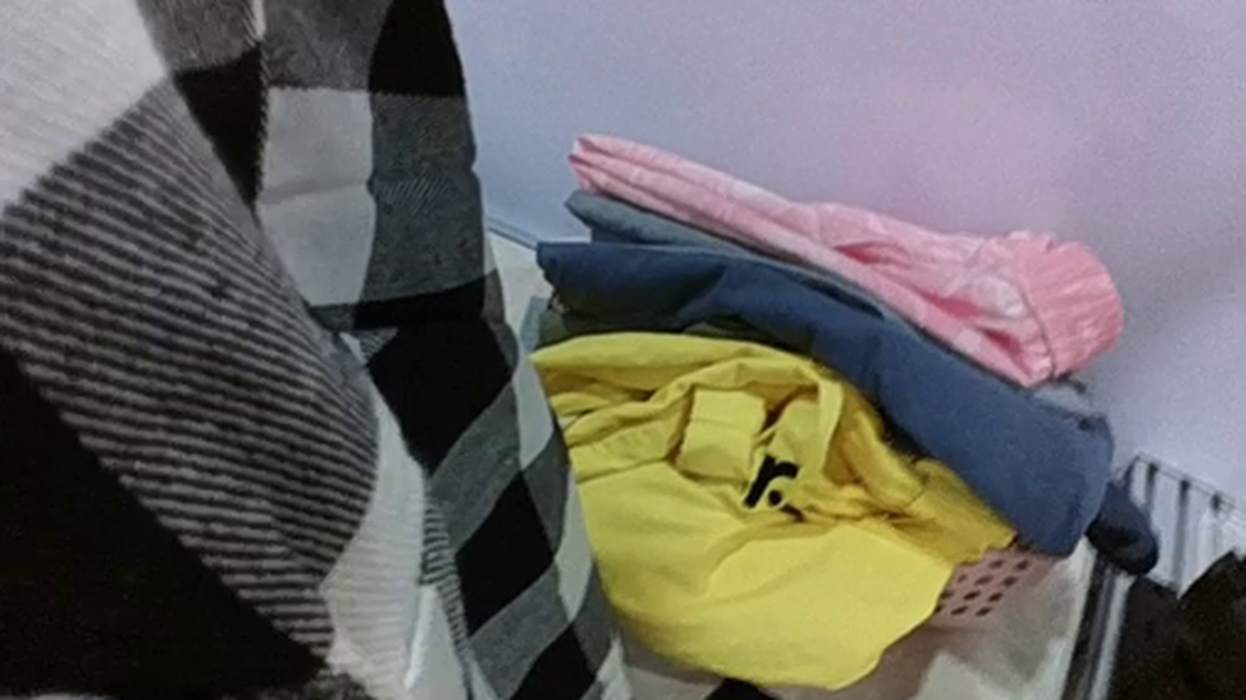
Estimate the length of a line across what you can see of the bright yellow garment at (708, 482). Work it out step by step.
True size: about 18.9 cm
Edge pixels: (549, 348), (895, 640)
Size in pixels = sqrt((895 - 549)^2 + (640 - 348)^2) = 453 px
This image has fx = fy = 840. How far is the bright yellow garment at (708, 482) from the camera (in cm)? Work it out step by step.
Distance from the camera = focal length * true size / size in pixels = 840 * 18.9 / 453 = 35.0 cm
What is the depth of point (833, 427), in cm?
31.0
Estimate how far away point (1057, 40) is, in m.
0.43
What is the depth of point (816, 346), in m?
0.32
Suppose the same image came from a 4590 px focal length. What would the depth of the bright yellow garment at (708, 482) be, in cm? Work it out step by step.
Distance from the camera = focal length * true size / size in pixels = 4590 * 18.9 / 453 = 191.5 cm
